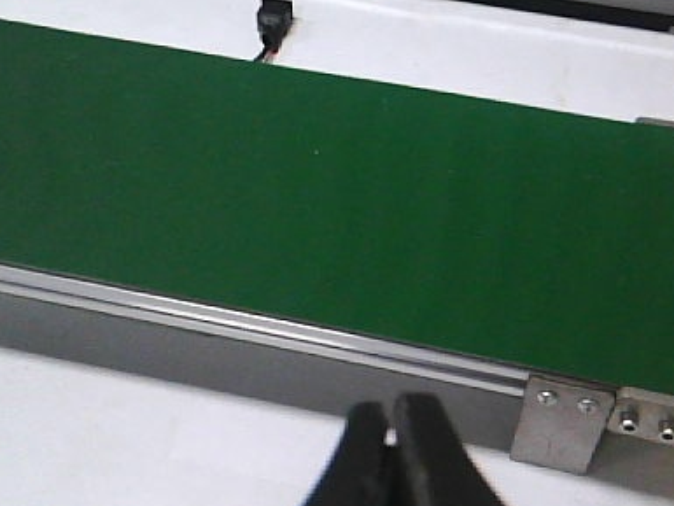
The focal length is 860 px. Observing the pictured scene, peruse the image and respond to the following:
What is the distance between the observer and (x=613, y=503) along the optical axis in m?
0.366

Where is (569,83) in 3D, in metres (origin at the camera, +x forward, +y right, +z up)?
(0.533, 0.146, 0.107)

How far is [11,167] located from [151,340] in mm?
102

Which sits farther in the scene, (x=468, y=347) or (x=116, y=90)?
(x=116, y=90)

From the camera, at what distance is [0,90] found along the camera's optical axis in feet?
1.429

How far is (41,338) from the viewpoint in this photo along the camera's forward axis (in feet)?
1.359

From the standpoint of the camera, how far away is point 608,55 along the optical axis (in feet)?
1.801

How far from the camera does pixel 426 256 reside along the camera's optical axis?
0.363 meters

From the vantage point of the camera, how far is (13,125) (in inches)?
16.48

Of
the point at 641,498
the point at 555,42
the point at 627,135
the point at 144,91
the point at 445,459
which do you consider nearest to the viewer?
the point at 445,459

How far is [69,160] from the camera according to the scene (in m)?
0.403

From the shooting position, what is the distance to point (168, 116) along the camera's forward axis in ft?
1.375

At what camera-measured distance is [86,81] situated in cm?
43.7

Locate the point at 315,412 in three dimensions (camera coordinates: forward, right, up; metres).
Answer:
(0.396, -0.009, -0.073)

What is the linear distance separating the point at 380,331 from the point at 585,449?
100 mm

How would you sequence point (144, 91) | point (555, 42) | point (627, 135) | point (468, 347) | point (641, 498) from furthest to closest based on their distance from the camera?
point (555, 42) > point (144, 91) > point (627, 135) > point (641, 498) > point (468, 347)

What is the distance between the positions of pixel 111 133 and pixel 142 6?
0.211 metres

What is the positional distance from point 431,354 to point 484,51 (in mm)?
283

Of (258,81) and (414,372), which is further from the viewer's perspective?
(258,81)

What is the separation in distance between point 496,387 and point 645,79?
0.942 ft

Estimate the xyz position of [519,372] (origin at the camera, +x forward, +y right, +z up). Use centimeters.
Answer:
(33.0, 7.0, -4.6)

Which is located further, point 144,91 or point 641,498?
point 144,91

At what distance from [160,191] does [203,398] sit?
0.097 m
